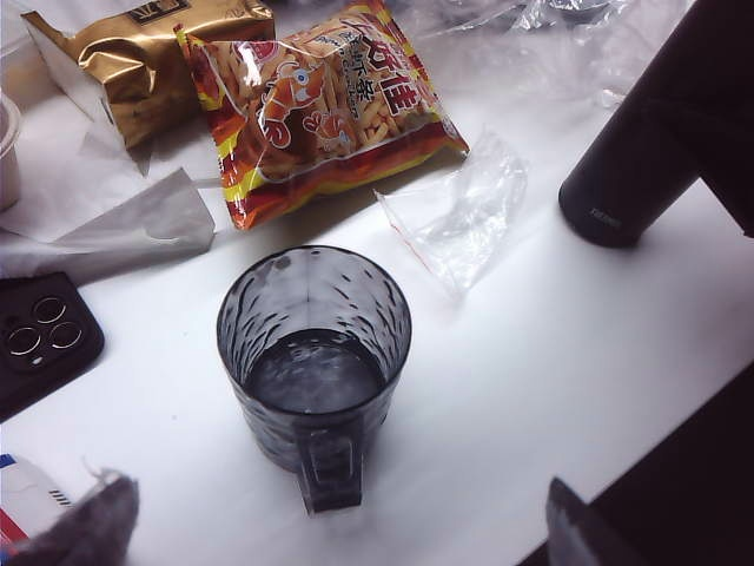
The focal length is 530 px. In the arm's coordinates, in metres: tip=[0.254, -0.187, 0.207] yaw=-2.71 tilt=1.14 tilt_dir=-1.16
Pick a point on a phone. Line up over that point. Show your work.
Phone: pixel (41, 337)
Where the gripper would land: below the image
Offset right in the image ≈ -0.165 m
Offset up in the image ≈ 0.117 m
Image right, in the arm's axes = (cos(yaw), sin(yaw)) = (cos(-2.71), sin(-2.71)) = (-0.908, -0.418)
Image up, in the arm's axes = (-sin(yaw), cos(yaw)) = (0.418, -0.908)
Move = offset right * image right + offset up * image up = -0.165 * (-0.908, -0.418) + 0.117 * (0.418, -0.908) = (0.199, -0.037) m
Target = tip + move = (0.254, -0.187) + (0.199, -0.037) = (0.453, -0.224) m
Distance to move = sqrt(0.199^2 + (-0.037)^2) = 0.202 m
Lined up before moving (within 0.02 m)? 0.202 >= 0.02, so no
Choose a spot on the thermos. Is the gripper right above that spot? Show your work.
Thermos: pixel (636, 165)
Where the gripper would land: below the image
Offset right in the image ≈ 0.159 m
Offset up in the image ≈ 0.220 m
Image right, in the arm's axes = (cos(yaw), sin(yaw)) = (cos(-2.71), sin(-2.71)) = (-0.908, -0.418)
Image up, in the arm's axes = (-sin(yaw), cos(yaw)) = (0.418, -0.908)
Move = offset right * image right + offset up * image up = 0.159 * (-0.908, -0.418) + 0.220 * (0.418, -0.908) = (-0.052, -0.266) m
Target = tip + move = (0.254, -0.187) + (-0.052, -0.266) = (0.202, -0.453) m
Distance to move = sqrt((-0.052)^2 + (-0.266)^2) = 0.271 m
Lined up (within 0.02 m)? 0.271 >= 0.02, so no
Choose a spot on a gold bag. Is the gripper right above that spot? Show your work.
Gold bag: pixel (141, 54)
Where the gripper would land: below the image
Offset right in the image ≈ -0.143 m
Offset up in the image ≈ 0.288 m
Image right, in the arm's axes = (cos(yaw), sin(yaw)) = (cos(-2.71), sin(-2.71)) = (-0.908, -0.418)
Image up, in the arm's axes = (-sin(yaw), cos(yaw)) = (0.418, -0.908)
Move = offset right * image right + offset up * image up = -0.143 * (-0.908, -0.418) + 0.288 * (0.418, -0.908) = (0.250, -0.202) m
Target = tip + move = (0.254, -0.187) + (0.250, -0.202) = (0.504, -0.389) m
Distance to move = sqrt(0.250^2 + (-0.202)^2) = 0.321 m
Lined up (within 0.02 m)? 0.321 >= 0.02, so no
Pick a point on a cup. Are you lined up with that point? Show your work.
Cup: pixel (313, 342)
Where the gripper would land: below the image
Offset right in the image ≈ -0.023 m
Offset up in the image ≈ 0.123 m
Image right, in the arm's axes = (cos(yaw), sin(yaw)) = (cos(-2.71), sin(-2.71)) = (-0.908, -0.418)
Image up, in the arm's axes = (-sin(yaw), cos(yaw)) = (0.418, -0.908)
Move = offset right * image right + offset up * image up = -0.023 * (-0.908, -0.418) + 0.123 * (0.418, -0.908) = (0.072, -0.102) m
Target = tip + move = (0.254, -0.187) + (0.072, -0.102) = (0.326, -0.289) m
Distance to move = sqrt(0.072^2 + (-0.102)^2) = 0.125 m
Lined up (within 0.02 m)? 0.125 >= 0.02, so no
